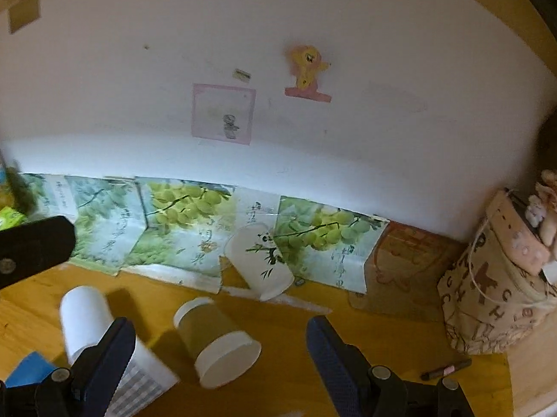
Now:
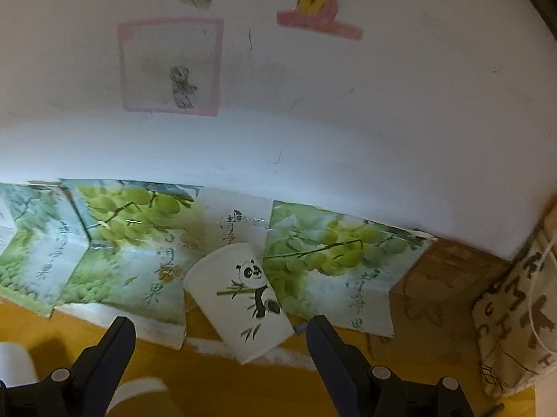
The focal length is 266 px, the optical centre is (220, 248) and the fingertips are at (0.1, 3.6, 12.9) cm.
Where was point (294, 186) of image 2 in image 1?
[293, 187]
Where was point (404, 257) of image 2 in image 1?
[369, 236]
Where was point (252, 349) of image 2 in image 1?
[268, 285]
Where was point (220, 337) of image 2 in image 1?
[247, 280]
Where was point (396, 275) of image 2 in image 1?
[367, 250]
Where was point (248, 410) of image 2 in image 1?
[265, 333]
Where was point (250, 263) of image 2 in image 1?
[266, 234]
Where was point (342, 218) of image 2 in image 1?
[323, 207]
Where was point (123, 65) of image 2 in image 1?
[194, 108]
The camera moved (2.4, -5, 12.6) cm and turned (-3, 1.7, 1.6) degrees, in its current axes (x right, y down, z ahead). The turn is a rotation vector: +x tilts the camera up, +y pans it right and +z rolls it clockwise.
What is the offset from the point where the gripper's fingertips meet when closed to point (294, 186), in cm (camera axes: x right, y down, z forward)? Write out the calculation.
In image 1: (293, 187)
Lens distortion: too large to triangulate
Estimated depth ≈ 18.9 cm
Right of the camera ≈ 5.5 cm
Down from the camera ≈ -4.6 cm
From the fingertips = (right, down, depth) - fingertips = (5.5, -4.6, 18.9) - (0.1, 3.6, 12.9) = (5.4, -8.2, 6.0) cm
Between the fingers? no
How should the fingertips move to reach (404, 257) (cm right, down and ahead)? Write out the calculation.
In image 1: (369, 236)
Lens distortion: too large to triangulate
Estimated depth ≈ 20.9 cm
Right of the camera ≈ 17.5 cm
Down from the camera ≈ 0.9 cm
From the fingertips = (right, down, depth) - fingertips = (17.5, 0.9, 20.9) - (0.1, 3.6, 12.9) = (17.4, -2.7, 8.0) cm
Between the fingers? no
